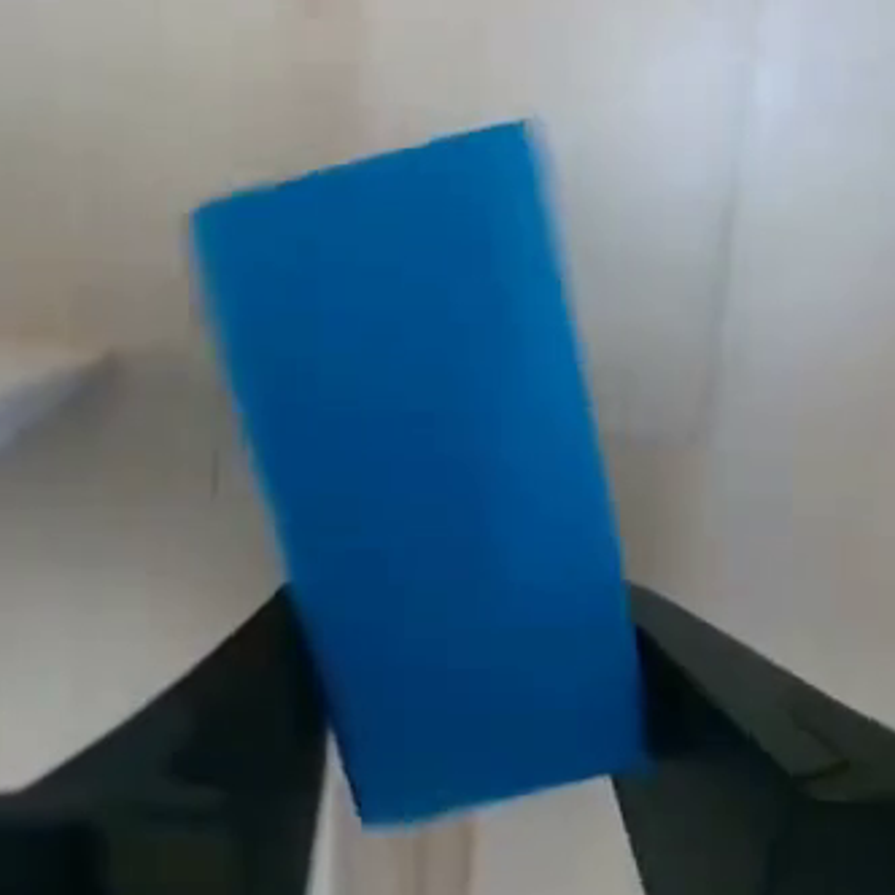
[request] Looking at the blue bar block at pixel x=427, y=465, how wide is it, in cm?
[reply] approximately 3.1 cm
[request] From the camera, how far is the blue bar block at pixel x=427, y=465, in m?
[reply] approximately 0.081 m
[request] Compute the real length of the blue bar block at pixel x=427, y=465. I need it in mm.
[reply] approximately 61 mm
